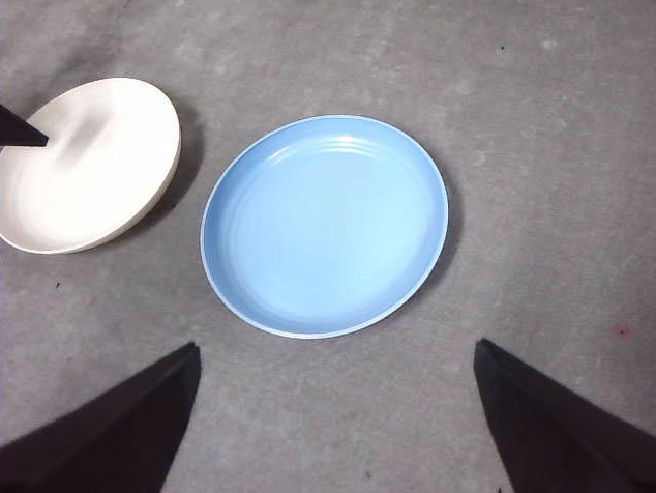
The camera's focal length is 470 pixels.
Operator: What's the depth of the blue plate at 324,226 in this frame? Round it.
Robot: 15 inches.
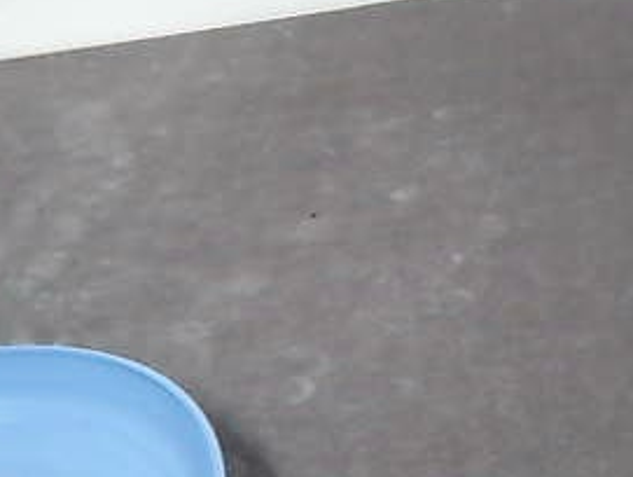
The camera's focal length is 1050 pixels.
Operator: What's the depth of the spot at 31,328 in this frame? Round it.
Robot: 17 inches.
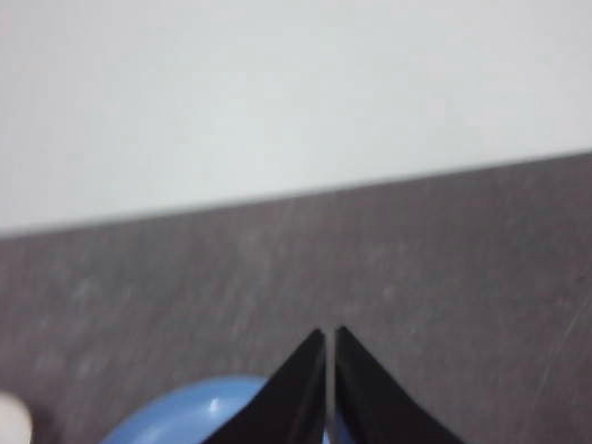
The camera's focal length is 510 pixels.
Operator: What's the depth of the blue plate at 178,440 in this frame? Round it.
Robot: 17 inches.
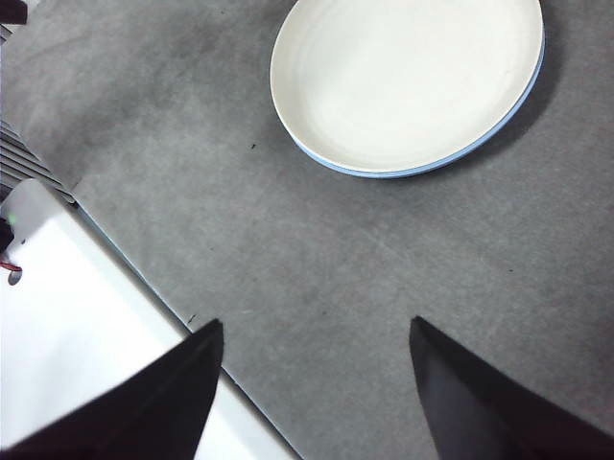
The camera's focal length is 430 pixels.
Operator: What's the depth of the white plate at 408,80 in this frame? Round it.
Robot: 13 inches.
